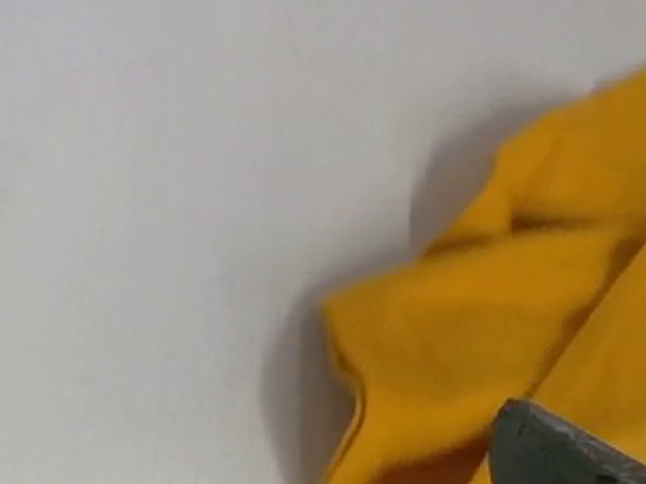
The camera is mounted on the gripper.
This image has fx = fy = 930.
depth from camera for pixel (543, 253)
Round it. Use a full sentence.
Pixel (543, 253) sits 13 inches from the camera.
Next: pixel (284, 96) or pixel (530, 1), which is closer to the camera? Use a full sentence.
Comparing pixel (284, 96) with pixel (530, 1), the nearer to the camera is pixel (284, 96).
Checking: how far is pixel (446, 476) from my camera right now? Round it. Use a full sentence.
Measured from the camera, pixel (446, 476) is 11 inches away.
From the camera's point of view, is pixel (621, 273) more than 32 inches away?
No.
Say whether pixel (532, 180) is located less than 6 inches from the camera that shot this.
No.
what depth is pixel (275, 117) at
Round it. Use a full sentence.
The photo places pixel (275, 117) at a depth of 12 inches.
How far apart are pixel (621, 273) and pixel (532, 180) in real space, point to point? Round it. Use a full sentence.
The vector from pixel (621, 273) to pixel (532, 180) has a length of 2 inches.
